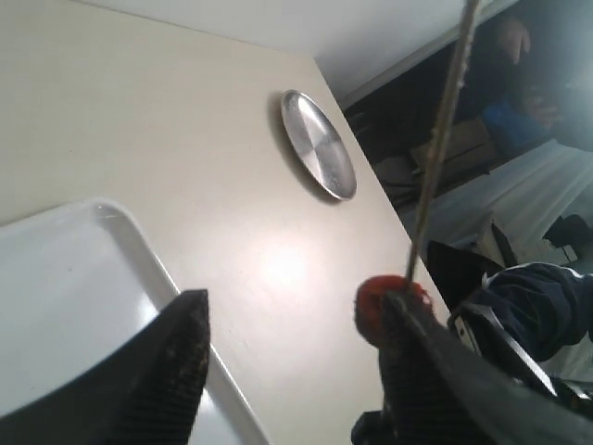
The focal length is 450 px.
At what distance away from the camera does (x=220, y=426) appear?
1.131 ft

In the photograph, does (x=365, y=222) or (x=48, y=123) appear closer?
(x=48, y=123)

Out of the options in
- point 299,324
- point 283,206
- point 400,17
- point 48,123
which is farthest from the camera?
point 400,17

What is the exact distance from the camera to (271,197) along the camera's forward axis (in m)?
0.554

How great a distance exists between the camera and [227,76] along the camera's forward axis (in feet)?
1.989

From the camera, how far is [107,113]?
15.71 inches

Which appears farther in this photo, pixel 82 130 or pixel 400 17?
pixel 400 17

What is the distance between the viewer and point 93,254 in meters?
0.323

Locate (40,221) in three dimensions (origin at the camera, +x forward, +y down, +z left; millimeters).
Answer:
(299, 13, 165)

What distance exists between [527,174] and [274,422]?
183.0 cm

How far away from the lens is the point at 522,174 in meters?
1.928

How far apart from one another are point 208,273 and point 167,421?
0.331 metres

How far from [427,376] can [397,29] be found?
1.096 m

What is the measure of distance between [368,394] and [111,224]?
14.08 inches

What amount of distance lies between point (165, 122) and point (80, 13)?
12.3 centimetres

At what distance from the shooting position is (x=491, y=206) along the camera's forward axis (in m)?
1.941

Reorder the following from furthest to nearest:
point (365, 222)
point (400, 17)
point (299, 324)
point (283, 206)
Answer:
1. point (400, 17)
2. point (365, 222)
3. point (283, 206)
4. point (299, 324)

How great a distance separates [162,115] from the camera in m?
0.459

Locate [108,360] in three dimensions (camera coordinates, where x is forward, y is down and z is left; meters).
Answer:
(0.082, 0.028, 0.033)

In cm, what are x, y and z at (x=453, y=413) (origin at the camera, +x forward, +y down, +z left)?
(7.3, 3.4, -2.5)

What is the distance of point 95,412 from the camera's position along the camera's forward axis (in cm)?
6.5

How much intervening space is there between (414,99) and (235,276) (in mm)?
1222

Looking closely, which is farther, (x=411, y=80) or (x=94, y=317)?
(x=411, y=80)
